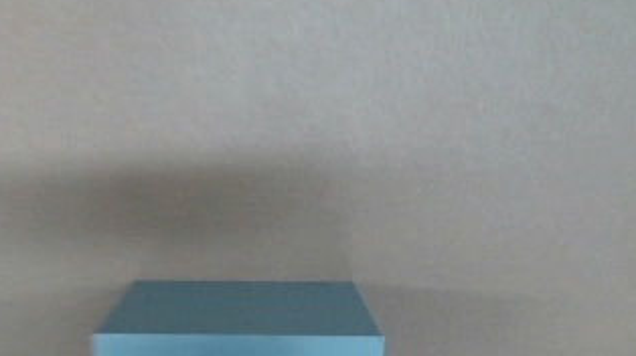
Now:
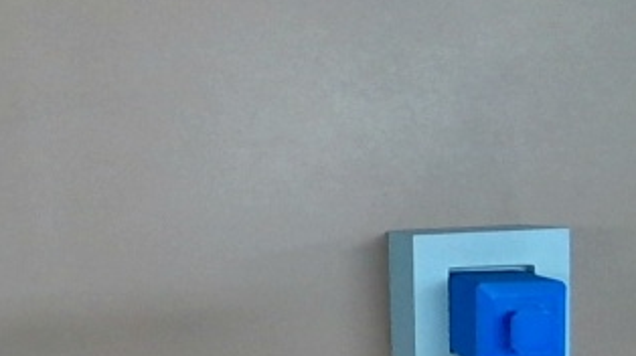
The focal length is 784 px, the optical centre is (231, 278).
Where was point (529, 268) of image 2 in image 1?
out of view
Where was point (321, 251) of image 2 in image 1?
[22, 310]
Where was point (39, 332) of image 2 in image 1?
out of view
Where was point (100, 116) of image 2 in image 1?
out of view
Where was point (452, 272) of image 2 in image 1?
out of view
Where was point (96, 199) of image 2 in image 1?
out of view
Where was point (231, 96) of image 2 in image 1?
out of view
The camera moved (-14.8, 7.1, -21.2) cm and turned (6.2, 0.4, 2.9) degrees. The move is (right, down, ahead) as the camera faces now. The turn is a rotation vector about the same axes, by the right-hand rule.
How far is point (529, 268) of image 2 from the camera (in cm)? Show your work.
Same point in image 1: out of view, so can't triangulate
Depth ≈ 45.5 cm
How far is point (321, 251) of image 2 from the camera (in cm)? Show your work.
Same point in image 1: (22, 310)
Lens distortion: small
With the camera's turn undone = (22, 310) rotated by (-6.2, -0.4, -2.9) degrees = (18, 407)
Disparity in x = 18 - 321 = -303 px
Pixels from centre = 18 - 231 = -213 px
Depth = (focal length · move right - pixels from centre · move ahead) / disparity = (784 · (-14.8) - (-213) · (-21.2)) / (-303) = (-11603.2 - 4515.6) / (-303) = -16118.8 / (-303) = 53.2 cm
